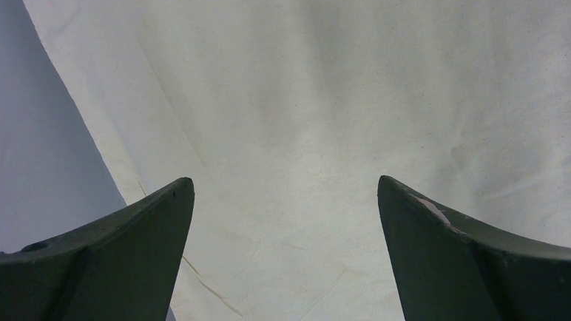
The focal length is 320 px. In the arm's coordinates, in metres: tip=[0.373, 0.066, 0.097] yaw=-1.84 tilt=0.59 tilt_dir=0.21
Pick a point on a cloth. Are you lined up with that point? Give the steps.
Cloth: pixel (277, 82)
Going straight down, the gripper lands at: (319, 130)
Error right in the image ≈ -0.030 m
Error up in the image ≈ 0.032 m
Image right, in the arm's axes = (cos(yaw), sin(yaw)) = (cos(-1.84), sin(-1.84)) = (-0.266, -0.964)
Image up, in the arm's axes = (-sin(yaw), cos(yaw)) = (0.964, -0.266)
Move = error right × image right + error up × image up = -0.030 × (-0.266, -0.964) + 0.032 × (0.964, -0.266) = (0.039, 0.020) m
Goal = tip + move = (0.373, 0.066) + (0.039, 0.020) = (0.412, 0.086) m
Distance to move = √(0.039² + 0.020²) = 0.044 m
Lined up (within 0.02 m)? 0.044 ≥ 0.02, so no
